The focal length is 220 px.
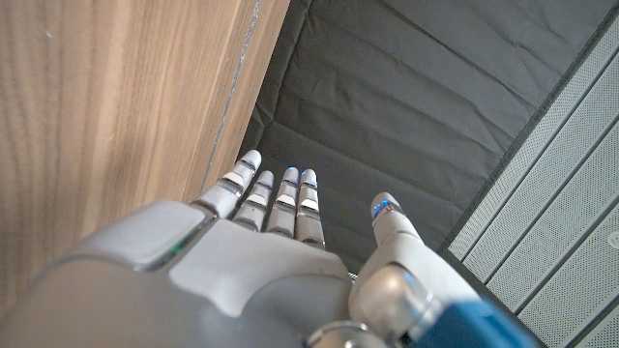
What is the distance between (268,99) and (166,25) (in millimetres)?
469

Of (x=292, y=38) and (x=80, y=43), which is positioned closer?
(x=80, y=43)

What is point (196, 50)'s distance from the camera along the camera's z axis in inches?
8.87

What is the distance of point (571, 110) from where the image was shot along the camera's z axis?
123.8cm

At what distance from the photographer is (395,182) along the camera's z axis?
2.371ft

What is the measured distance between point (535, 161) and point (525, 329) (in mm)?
869

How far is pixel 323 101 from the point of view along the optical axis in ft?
2.08

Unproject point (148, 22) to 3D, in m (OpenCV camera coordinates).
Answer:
(-0.116, -0.104, 0.152)

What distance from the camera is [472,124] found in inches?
26.69

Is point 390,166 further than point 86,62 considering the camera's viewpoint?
Yes

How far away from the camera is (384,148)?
2.252ft

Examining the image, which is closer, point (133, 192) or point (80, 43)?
point (80, 43)

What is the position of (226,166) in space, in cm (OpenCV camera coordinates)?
(-23.1, -3.7, 58.1)

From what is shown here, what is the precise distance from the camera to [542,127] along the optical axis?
1.33 meters

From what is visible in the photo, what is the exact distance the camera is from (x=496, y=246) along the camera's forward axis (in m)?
1.32

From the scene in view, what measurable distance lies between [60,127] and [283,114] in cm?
54.6

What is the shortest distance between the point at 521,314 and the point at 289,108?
4.830ft

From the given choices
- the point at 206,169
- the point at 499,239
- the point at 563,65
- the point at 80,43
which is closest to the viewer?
the point at 80,43

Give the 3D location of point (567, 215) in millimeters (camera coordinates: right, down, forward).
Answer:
(1269, 154, 1082)

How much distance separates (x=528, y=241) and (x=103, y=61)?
67.76 inches

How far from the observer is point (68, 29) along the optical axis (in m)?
0.11

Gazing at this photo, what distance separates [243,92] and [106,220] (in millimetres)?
341

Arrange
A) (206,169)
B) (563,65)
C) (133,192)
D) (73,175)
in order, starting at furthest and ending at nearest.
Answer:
(563,65), (206,169), (133,192), (73,175)
